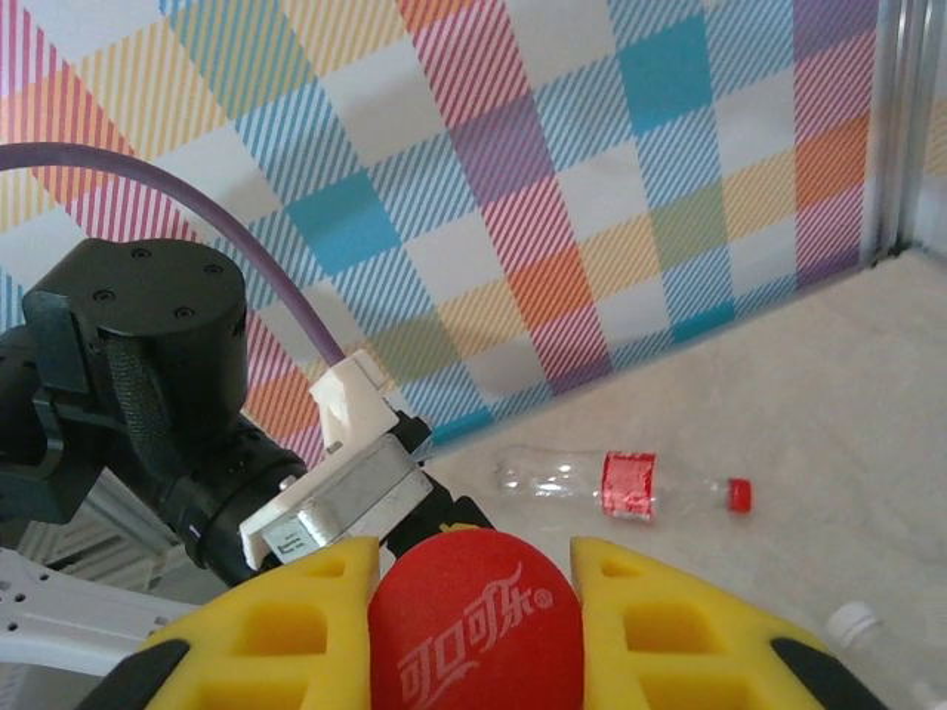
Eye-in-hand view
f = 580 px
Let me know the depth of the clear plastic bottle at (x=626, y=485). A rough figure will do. Approximately 530 millimeters.
